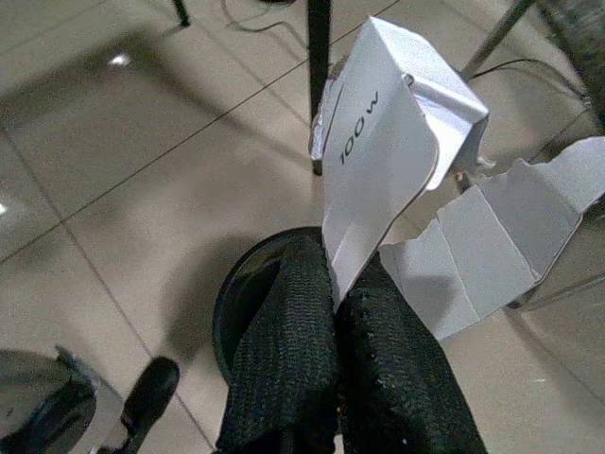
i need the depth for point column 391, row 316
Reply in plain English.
By my estimate, point column 391, row 316 is 6.4 cm from the camera.
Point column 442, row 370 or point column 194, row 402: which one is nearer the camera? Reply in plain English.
When point column 442, row 370 and point column 194, row 402 are compared by distance to the camera, the closer is point column 442, row 370.
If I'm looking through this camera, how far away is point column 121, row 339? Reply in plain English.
The range from the camera to point column 121, row 339 is 67.9 cm.
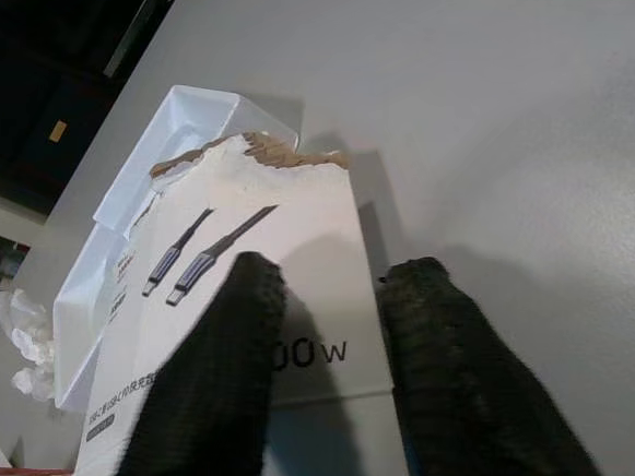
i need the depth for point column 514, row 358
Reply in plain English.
By my estimate, point column 514, row 358 is 7.5 cm from the camera.
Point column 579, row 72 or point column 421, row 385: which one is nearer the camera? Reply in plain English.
When point column 579, row 72 and point column 421, row 385 are compared by distance to the camera, the closer is point column 421, row 385.
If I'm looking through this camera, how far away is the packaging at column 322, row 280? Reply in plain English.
The range from the camera to the packaging at column 322, row 280 is 10.8 cm.
